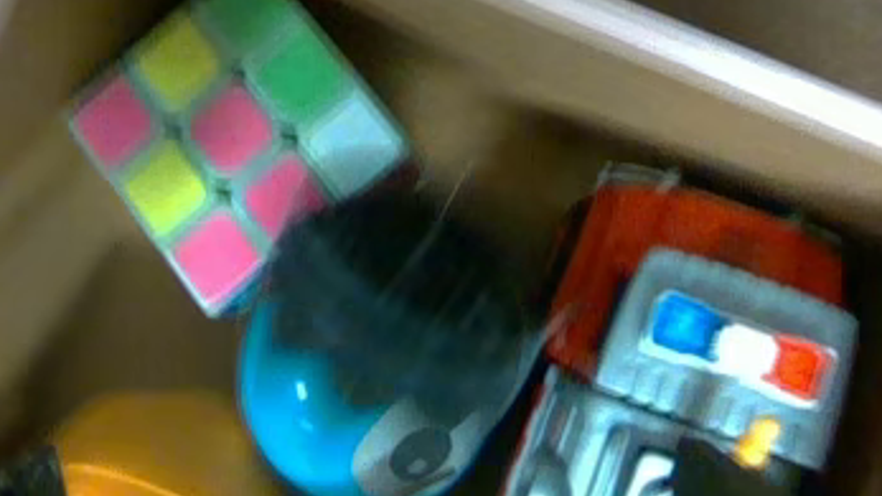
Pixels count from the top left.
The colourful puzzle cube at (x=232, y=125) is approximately 2.4 inches in width.
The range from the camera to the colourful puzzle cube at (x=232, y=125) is 7.5 inches.
